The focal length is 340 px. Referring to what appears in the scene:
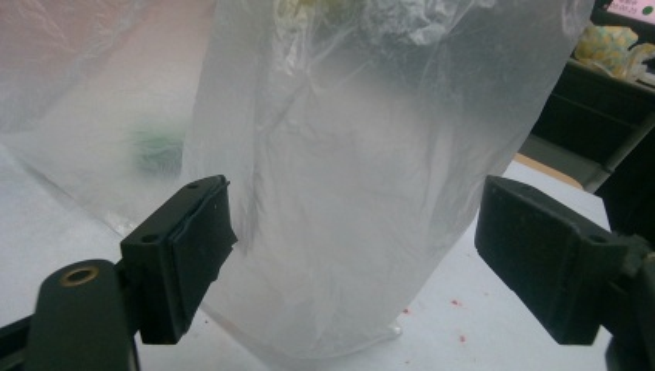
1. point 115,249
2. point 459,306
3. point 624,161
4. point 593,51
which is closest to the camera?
point 115,249

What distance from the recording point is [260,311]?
0.172 m

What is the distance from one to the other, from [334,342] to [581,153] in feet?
5.477

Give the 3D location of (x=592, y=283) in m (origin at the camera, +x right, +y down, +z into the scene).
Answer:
(0.053, 0.020, 0.067)

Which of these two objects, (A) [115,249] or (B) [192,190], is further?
(A) [115,249]

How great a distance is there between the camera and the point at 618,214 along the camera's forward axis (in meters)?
1.532

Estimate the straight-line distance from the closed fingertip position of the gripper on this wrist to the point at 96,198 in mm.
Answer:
186

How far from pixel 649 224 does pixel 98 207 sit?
2040 millimetres

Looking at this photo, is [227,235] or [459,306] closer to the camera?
[227,235]

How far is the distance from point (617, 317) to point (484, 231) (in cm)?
3.6

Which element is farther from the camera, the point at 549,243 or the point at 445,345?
the point at 445,345

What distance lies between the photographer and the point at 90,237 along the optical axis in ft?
0.624

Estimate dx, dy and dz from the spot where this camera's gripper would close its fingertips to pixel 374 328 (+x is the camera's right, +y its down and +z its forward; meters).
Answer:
(0.017, 0.071, 0.068)

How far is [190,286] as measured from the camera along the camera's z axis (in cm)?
7.7

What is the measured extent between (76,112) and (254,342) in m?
0.252

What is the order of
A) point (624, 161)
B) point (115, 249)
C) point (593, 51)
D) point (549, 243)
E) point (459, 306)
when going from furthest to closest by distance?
point (624, 161) > point (593, 51) > point (459, 306) > point (115, 249) > point (549, 243)

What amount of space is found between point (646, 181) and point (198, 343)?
1.909 m

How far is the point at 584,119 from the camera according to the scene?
1.360m

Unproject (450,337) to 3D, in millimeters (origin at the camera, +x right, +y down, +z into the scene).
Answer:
(73, 91, 199)

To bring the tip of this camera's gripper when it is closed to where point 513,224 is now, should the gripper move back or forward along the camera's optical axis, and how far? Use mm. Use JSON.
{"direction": "back", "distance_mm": 27}

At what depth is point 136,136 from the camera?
27.4 cm

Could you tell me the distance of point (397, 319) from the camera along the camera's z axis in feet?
0.655

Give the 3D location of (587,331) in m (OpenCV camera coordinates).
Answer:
(0.055, 0.031, 0.071)

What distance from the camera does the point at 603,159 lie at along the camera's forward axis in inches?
53.91

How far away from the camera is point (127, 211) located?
21.1cm

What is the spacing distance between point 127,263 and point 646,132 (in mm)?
1707

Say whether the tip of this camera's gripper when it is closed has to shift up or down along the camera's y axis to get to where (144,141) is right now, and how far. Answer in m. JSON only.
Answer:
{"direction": "up", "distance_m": 0.042}
